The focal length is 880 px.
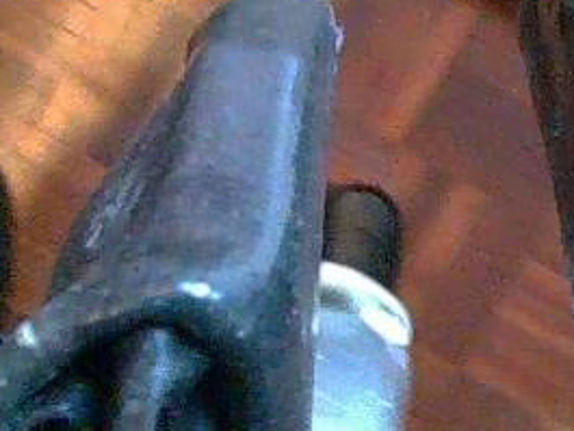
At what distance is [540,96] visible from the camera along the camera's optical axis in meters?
0.093

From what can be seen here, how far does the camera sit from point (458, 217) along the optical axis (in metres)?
0.689

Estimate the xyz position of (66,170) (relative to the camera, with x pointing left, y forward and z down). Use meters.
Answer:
(0.171, 0.710, -0.038)

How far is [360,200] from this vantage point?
2.238ft

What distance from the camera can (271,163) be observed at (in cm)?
6.4

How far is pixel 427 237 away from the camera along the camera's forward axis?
0.696m

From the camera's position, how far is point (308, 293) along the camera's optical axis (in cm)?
6.8

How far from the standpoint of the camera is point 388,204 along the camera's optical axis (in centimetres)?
68.8

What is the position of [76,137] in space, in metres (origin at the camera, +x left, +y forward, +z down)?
(0.162, 0.704, -0.063)

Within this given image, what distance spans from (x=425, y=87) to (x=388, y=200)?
0.095m

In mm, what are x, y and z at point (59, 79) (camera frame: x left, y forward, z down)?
(176, 697, -108)

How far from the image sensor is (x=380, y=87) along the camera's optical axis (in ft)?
2.205

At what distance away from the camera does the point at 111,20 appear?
2.238ft

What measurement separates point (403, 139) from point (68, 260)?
0.623m
